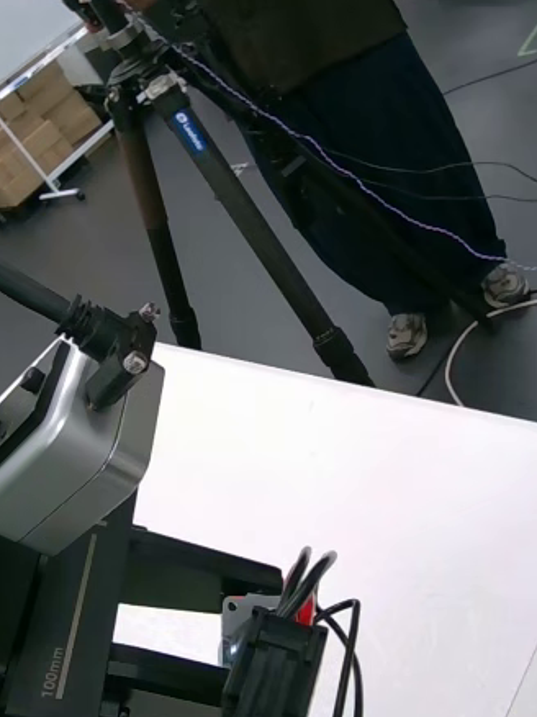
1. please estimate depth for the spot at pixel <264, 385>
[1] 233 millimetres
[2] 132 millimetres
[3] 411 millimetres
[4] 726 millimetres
4
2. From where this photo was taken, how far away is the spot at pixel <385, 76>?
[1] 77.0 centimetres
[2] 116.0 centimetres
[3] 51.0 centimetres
2
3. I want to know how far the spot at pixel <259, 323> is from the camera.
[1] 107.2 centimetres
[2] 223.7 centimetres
2
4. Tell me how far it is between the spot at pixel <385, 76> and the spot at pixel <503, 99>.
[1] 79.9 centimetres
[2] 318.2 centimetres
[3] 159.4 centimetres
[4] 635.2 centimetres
3
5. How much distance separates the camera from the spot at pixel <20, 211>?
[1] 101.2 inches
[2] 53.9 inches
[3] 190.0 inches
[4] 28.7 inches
3
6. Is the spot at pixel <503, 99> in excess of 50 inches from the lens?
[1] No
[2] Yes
2
